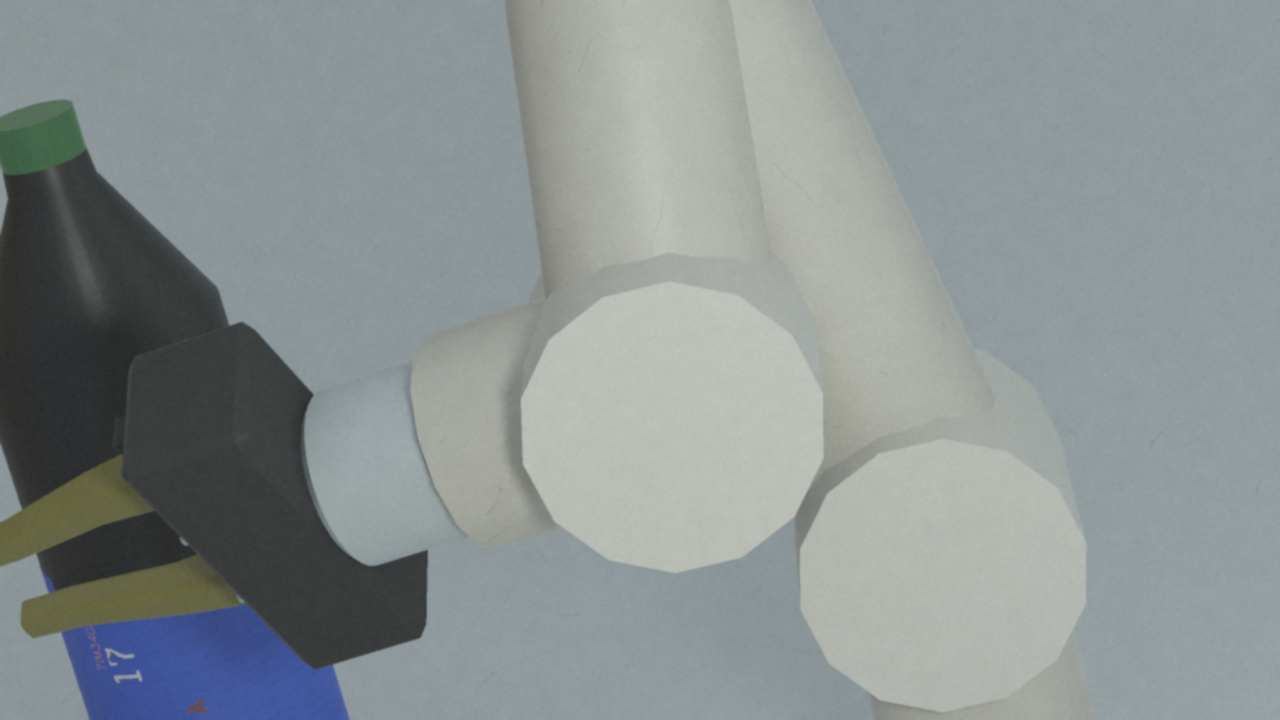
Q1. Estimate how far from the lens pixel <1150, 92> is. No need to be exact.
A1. about 238 cm

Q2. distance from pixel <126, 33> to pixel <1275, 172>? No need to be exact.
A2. about 113 cm

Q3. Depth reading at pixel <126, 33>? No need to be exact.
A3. about 312 cm

